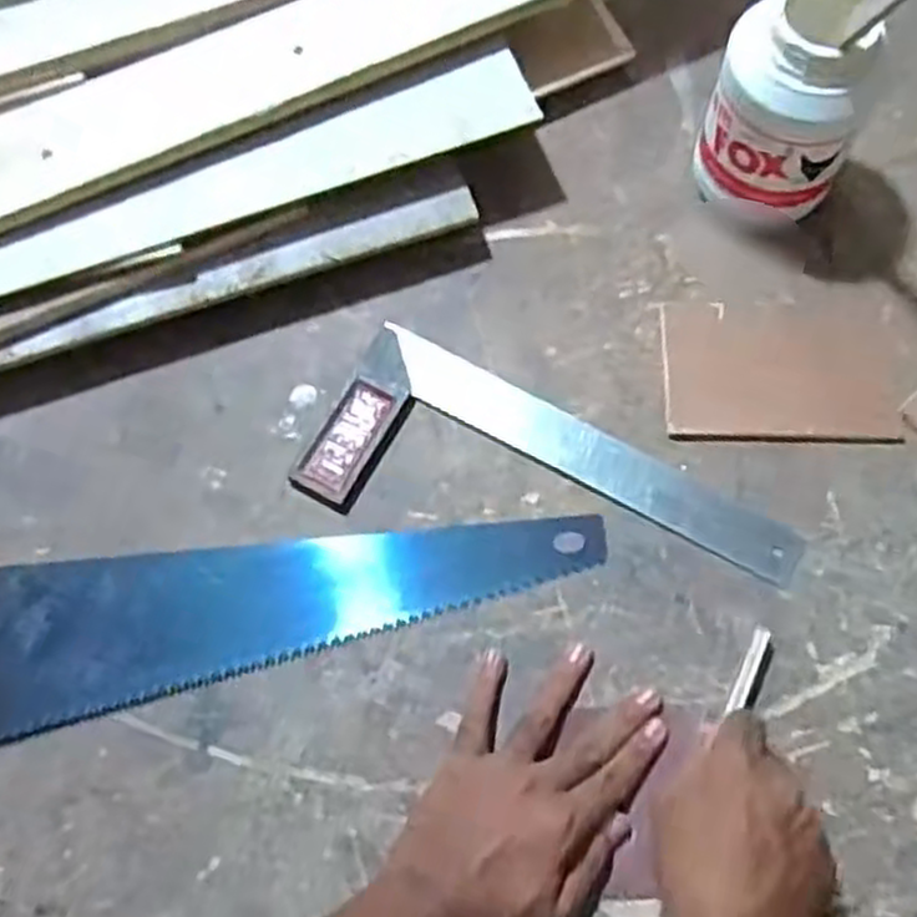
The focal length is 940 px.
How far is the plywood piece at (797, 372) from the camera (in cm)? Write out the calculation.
Edge pixels: (662, 371), (899, 374)
Actual size ≈ 15.7 cm
Size in the image = √((899 − 662)² + (374 − 371)²) = 237 px
Depth = focal length × actual size ÷ size in the image = 940 × 15.7 ÷ 237 = 62.3 cm
